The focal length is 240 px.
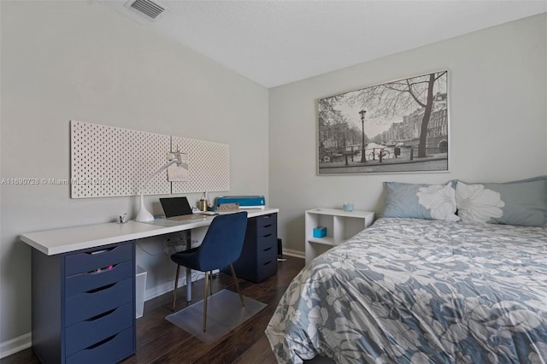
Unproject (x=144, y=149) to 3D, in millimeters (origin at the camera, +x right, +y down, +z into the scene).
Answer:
(-1183, -303, 2170)

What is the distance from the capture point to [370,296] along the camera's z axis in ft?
3.12

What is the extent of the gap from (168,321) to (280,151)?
255cm

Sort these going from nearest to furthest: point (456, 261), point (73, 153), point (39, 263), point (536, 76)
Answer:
point (456, 261) → point (39, 263) → point (73, 153) → point (536, 76)

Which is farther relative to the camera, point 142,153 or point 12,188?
point 142,153

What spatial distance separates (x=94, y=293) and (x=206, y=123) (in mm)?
1969

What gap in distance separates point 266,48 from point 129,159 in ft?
5.92

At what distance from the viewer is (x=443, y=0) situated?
6.22 feet

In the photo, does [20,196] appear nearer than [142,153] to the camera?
Yes

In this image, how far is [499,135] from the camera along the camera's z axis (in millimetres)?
2199

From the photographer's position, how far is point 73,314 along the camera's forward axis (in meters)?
1.23

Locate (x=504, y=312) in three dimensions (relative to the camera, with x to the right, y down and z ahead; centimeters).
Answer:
(73, 41, 75)

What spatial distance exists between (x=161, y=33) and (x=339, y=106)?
84.8 inches

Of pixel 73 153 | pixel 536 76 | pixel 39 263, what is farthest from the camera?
pixel 536 76

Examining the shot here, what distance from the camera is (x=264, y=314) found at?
6.29 ft

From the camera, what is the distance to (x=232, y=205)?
258 centimetres

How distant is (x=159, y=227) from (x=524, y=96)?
128 inches

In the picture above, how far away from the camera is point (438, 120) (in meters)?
2.45

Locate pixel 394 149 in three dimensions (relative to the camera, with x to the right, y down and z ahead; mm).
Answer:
(1379, -365, 2689)

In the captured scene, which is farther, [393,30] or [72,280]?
[393,30]

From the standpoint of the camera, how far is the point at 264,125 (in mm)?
3688

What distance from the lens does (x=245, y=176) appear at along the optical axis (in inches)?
131

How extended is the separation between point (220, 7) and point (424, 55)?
215 cm
